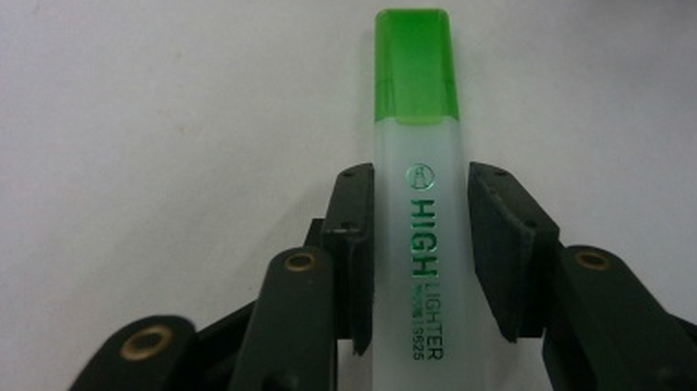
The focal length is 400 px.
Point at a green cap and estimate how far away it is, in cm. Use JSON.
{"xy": [413, 59], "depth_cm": 10.7}
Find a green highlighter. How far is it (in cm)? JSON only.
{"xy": [428, 349], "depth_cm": 8.1}
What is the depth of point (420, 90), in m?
0.102
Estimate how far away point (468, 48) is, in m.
0.143
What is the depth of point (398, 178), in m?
0.095
